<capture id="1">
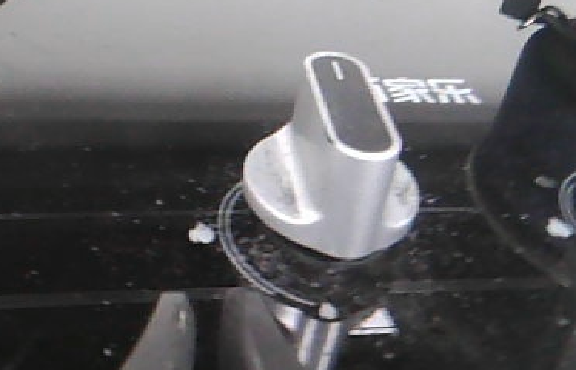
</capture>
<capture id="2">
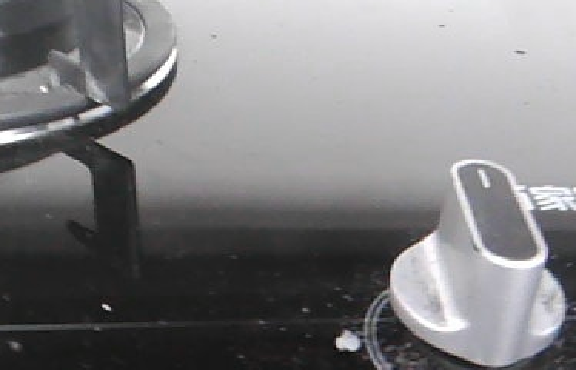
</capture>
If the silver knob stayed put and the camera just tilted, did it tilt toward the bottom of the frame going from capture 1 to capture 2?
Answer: No
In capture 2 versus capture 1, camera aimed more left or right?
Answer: Left
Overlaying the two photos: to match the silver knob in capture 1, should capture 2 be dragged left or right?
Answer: Left
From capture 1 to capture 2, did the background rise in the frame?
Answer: No
